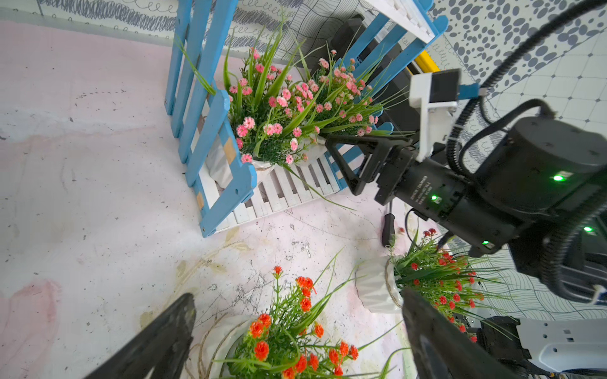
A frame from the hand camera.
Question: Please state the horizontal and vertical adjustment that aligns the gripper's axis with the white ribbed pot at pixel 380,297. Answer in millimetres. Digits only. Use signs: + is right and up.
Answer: (136, -234)

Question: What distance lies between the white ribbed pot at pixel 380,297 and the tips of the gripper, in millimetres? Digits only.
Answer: 324

